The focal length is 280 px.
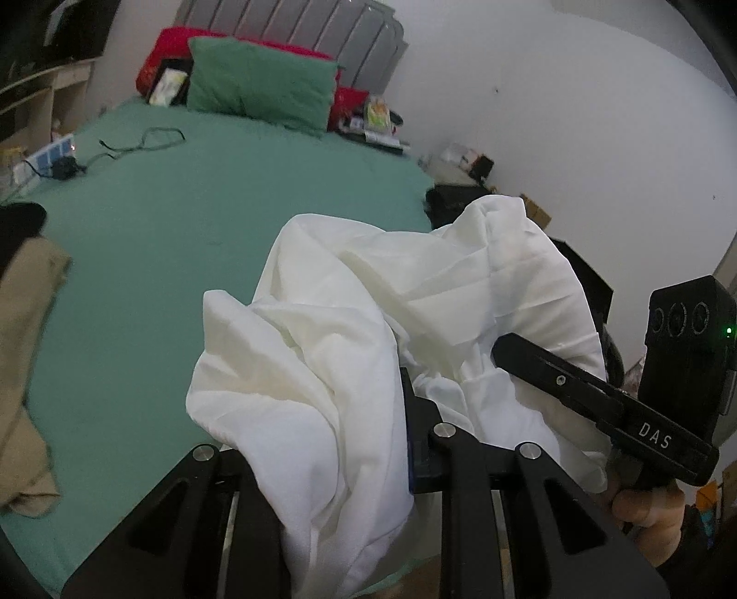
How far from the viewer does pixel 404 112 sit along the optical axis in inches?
67.12

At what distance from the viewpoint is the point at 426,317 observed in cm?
12.0

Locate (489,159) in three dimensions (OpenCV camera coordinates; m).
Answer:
(0.976, -1.118, 1.886)

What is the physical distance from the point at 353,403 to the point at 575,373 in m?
0.104

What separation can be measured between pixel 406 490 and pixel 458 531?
28 mm

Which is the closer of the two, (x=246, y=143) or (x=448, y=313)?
(x=448, y=313)

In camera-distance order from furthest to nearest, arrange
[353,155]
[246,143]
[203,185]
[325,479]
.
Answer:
[353,155] > [246,143] > [203,185] > [325,479]

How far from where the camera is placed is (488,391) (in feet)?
0.388

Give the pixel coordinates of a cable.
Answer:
(132,149)

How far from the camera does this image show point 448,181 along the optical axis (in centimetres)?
193.5

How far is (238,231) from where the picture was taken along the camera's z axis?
1.272 feet

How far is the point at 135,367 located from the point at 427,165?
234.3 centimetres

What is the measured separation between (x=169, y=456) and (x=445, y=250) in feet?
0.802

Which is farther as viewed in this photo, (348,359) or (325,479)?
(348,359)

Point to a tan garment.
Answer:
[23,349]

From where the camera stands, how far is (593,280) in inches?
37.92

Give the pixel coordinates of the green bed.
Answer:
(184, 221)

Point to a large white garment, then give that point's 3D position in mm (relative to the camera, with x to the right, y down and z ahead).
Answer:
(378, 332), at (5, 11, 103)

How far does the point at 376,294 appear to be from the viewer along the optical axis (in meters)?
0.126

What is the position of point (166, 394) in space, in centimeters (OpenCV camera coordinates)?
(-17.3, 8.1, 19.5)

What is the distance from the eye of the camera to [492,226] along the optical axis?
137mm

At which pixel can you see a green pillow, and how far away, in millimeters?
[262, 87], 794 millimeters
